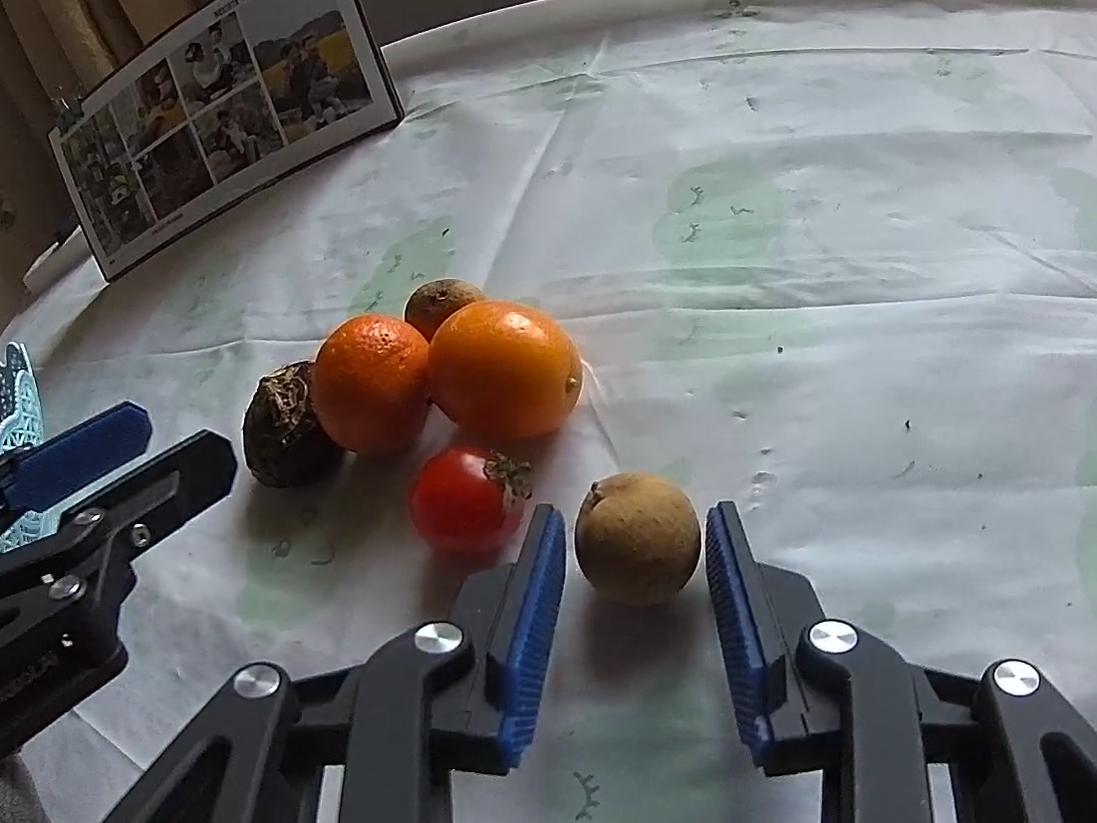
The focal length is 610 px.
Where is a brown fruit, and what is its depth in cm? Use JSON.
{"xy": [639, 536], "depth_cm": 11.6}
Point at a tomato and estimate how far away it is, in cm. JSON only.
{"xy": [467, 501], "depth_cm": 13.3}
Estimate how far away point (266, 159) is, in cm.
34.8
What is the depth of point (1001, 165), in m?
0.195
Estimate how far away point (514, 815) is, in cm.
10.1
